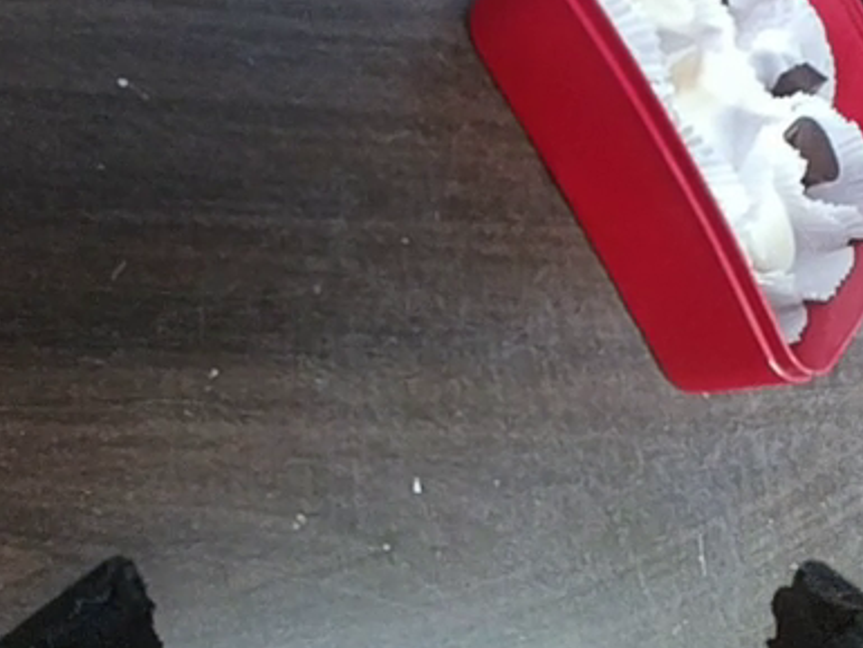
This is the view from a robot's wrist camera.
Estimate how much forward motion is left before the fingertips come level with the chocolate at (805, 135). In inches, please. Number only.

10.2

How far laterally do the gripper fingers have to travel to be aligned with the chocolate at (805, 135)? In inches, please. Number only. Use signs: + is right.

6.3

